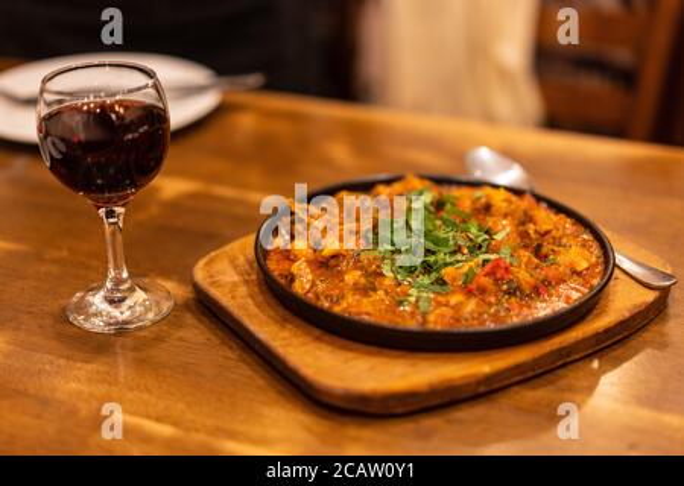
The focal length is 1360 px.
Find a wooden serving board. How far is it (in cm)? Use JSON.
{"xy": [403, 368], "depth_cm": 72.0}
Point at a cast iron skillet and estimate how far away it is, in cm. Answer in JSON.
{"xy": [440, 336], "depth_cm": 72.6}
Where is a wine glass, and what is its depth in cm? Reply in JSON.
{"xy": [107, 173], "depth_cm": 76.0}
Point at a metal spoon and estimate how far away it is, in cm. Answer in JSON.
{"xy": [523, 181], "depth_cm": 94.1}
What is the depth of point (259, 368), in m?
0.752
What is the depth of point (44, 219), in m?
0.929
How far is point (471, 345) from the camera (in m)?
0.731
